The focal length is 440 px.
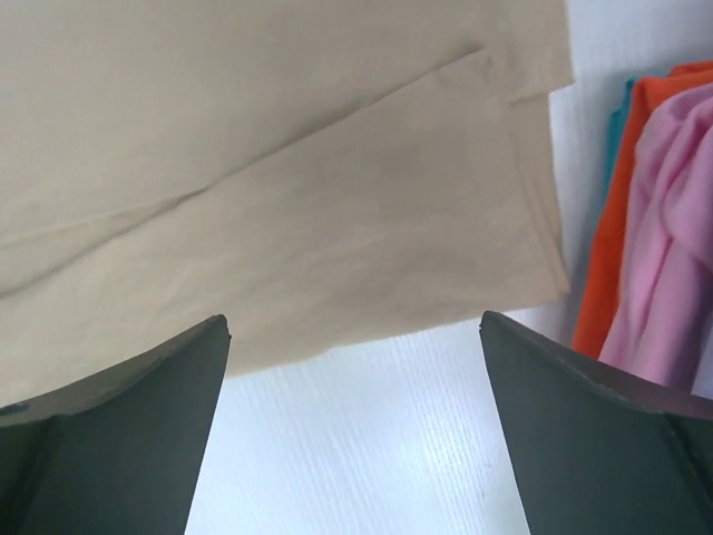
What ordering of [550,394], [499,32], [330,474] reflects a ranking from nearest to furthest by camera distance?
1. [550,394]
2. [499,32]
3. [330,474]

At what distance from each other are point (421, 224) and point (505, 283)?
0.057m

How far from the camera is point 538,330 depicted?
246 mm

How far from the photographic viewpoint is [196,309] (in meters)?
0.263

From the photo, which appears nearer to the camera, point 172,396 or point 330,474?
point 172,396

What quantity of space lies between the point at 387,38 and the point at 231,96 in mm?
83

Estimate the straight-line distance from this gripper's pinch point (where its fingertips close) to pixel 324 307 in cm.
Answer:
10.7

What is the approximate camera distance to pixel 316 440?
0.289 metres

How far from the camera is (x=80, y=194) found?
0.809ft

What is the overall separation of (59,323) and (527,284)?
0.960ft

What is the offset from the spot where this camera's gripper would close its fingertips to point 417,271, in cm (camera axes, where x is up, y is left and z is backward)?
(1.7, -3.2, -9.2)

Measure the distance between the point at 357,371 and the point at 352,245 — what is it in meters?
0.081

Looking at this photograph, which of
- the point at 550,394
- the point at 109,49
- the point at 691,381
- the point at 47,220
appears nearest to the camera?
the point at 550,394

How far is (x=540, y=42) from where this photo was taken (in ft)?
0.650

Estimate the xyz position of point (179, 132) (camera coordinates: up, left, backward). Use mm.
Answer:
(74, 98, -229)

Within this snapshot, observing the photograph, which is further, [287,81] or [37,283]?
[37,283]

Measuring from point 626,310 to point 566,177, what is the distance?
73 millimetres

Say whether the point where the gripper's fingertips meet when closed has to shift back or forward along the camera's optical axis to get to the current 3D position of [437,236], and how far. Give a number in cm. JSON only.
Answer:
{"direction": "forward", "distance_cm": 8.4}

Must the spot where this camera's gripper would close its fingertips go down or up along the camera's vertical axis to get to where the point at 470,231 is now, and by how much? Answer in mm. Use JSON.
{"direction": "up", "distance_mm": 39}

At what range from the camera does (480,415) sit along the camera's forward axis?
0.273 meters

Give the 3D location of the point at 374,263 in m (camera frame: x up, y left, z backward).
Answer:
(0.004, -0.007, -0.243)

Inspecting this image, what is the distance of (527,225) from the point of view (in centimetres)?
22.6

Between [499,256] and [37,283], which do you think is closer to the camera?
[499,256]

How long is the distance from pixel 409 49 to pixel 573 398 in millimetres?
177

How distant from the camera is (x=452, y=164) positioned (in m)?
0.220

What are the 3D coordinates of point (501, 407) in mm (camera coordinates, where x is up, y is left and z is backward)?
(-41, -42, -130)

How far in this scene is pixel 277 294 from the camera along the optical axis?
0.836ft
